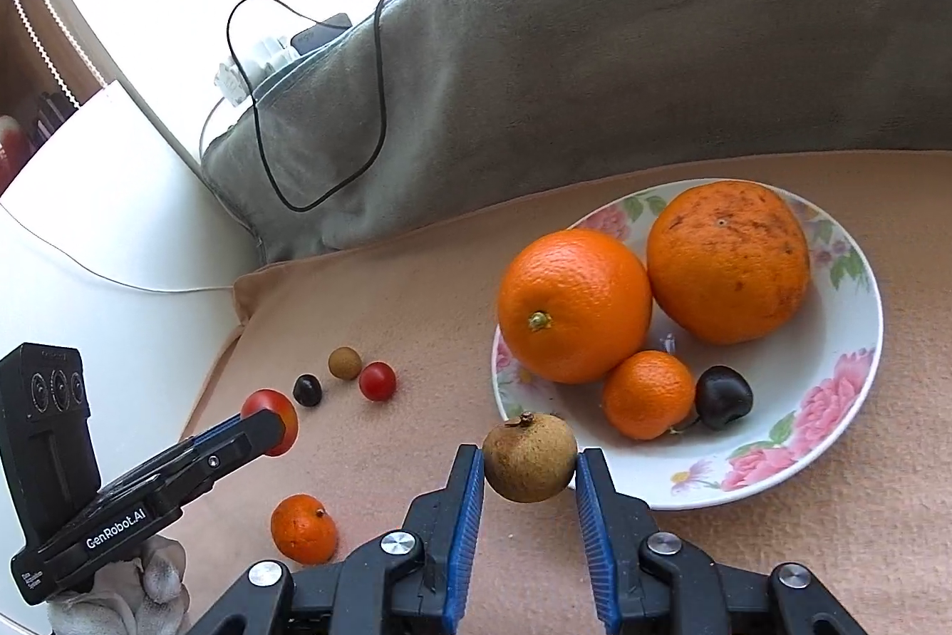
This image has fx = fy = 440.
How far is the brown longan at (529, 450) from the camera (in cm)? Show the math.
True span ≈ 2.7 cm
Edge pixels: (525, 411), (536, 502)
Span in the image = √((536 - 525)² + (502 - 411)²) = 92 px
Depth = focal length × true span / span in the image = 440 × 2.7 / 92 = 12.9 cm
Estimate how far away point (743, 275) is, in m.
0.148
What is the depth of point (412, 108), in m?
0.269
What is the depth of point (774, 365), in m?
0.165
